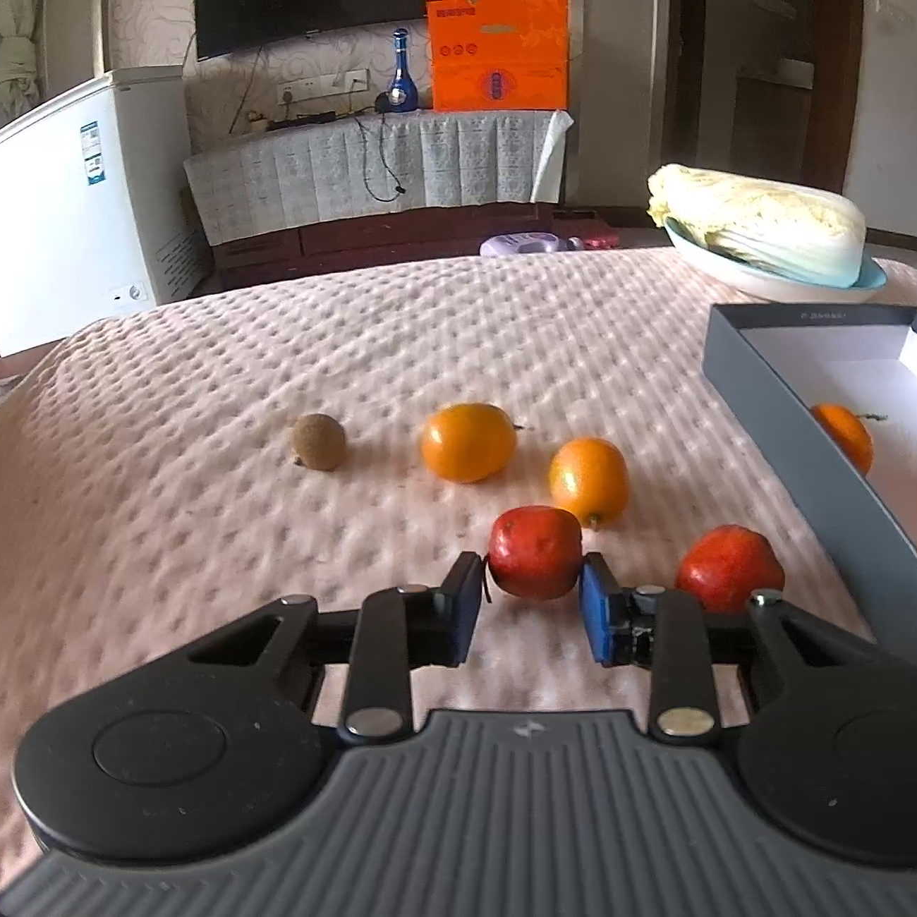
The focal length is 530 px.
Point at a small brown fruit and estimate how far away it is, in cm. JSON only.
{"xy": [314, 437], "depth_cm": 21.5}
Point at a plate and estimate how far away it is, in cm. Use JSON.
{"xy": [753, 281], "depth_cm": 34.3}
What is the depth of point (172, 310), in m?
0.368
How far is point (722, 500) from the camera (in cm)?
21.1
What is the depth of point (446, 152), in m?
1.400
